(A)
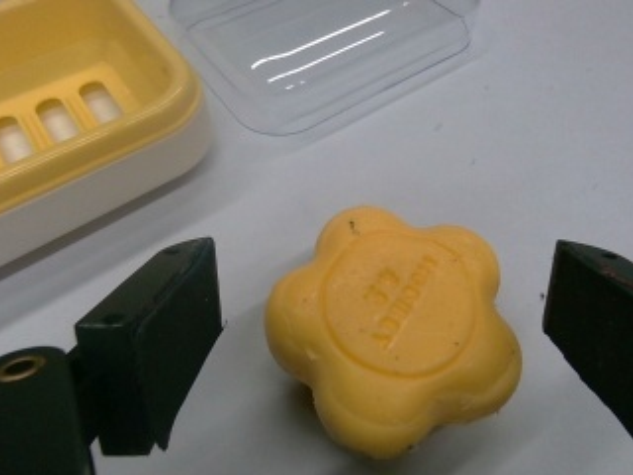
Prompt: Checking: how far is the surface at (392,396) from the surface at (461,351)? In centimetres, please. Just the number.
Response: 1.9

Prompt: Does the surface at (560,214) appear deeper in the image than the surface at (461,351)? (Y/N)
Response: Y

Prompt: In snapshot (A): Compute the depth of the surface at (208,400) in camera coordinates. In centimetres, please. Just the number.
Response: 12.5

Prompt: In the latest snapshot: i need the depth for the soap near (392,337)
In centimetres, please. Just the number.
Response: 9.7

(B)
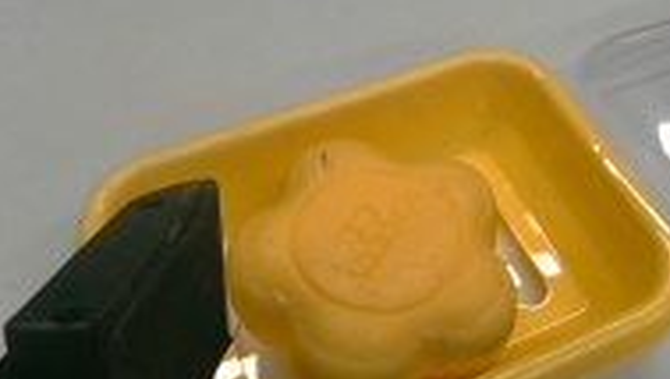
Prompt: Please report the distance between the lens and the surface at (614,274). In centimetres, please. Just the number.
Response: 18.8

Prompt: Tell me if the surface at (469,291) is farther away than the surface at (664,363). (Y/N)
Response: N

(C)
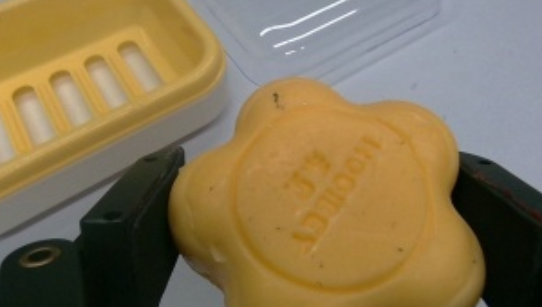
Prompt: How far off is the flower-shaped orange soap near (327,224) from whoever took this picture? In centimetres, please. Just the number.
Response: 6.7

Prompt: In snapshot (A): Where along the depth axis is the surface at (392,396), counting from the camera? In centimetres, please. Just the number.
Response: 9.1

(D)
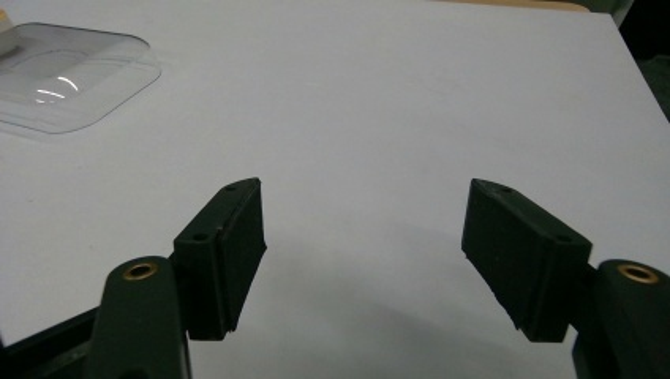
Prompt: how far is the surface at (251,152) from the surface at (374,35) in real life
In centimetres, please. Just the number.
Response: 16.7

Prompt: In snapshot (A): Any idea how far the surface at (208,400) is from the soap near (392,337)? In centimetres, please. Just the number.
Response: 6.1

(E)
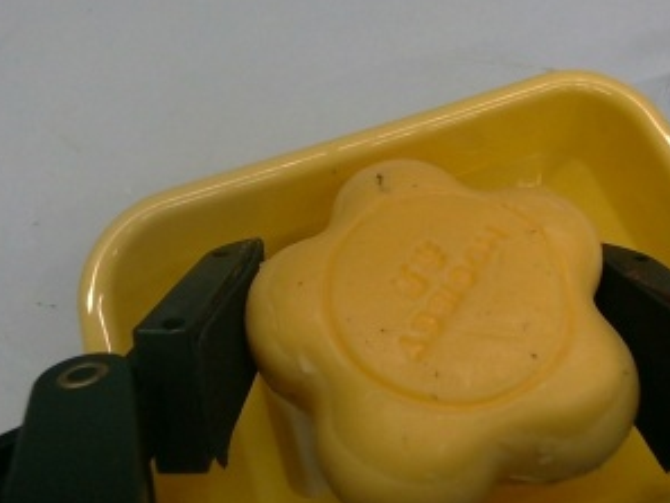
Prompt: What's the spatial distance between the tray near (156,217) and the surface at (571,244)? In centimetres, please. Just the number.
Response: 7.8

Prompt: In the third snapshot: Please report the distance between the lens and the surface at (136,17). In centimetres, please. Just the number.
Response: 20.1

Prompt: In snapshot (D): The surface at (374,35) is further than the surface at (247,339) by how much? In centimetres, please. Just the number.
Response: 16.9

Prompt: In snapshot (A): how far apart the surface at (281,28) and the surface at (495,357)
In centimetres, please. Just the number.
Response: 18.8

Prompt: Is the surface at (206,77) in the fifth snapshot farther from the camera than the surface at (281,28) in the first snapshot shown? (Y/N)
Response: N

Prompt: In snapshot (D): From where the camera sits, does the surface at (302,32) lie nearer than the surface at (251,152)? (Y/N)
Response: N

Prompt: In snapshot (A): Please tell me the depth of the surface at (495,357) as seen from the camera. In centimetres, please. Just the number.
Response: 9.5

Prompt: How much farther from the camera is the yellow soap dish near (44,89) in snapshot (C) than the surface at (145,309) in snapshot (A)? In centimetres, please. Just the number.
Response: 11.5

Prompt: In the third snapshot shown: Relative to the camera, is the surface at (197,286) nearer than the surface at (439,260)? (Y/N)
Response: N

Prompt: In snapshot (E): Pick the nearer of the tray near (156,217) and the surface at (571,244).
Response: surface at (571,244)

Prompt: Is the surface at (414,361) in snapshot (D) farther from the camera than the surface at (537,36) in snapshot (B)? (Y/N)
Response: N

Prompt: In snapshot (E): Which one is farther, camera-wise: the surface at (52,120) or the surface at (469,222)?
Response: surface at (52,120)

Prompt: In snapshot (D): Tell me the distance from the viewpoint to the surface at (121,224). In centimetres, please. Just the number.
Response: 15.7

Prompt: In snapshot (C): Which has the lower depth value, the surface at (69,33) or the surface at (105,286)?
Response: surface at (105,286)

